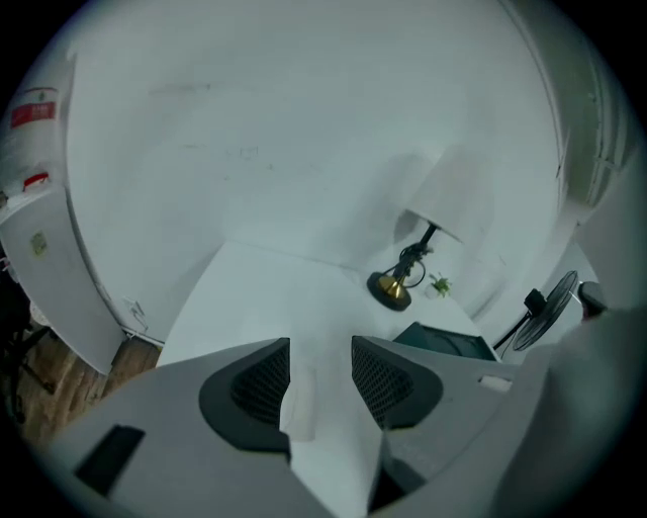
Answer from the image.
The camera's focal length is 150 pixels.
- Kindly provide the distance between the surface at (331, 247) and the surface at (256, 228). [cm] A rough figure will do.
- about 18cm
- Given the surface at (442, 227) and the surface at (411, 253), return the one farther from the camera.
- the surface at (411, 253)
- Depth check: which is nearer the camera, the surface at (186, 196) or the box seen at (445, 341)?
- the box seen at (445, 341)
